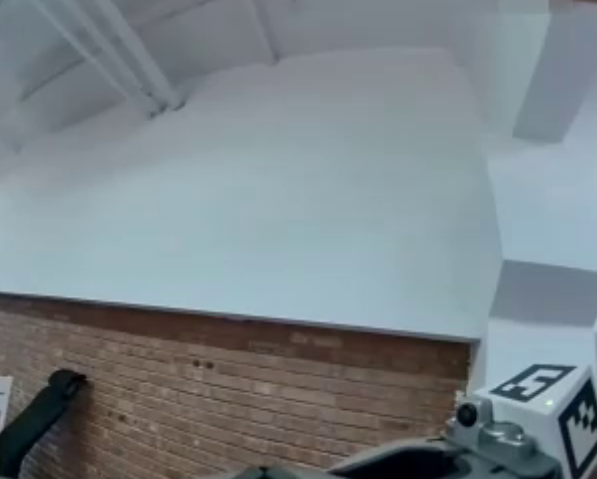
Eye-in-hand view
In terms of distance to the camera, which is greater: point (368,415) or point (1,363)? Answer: Point (1,363).
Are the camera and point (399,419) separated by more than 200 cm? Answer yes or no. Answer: No.
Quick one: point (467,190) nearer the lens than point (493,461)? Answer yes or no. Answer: No.
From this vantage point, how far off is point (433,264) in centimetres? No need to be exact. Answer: 114 cm.
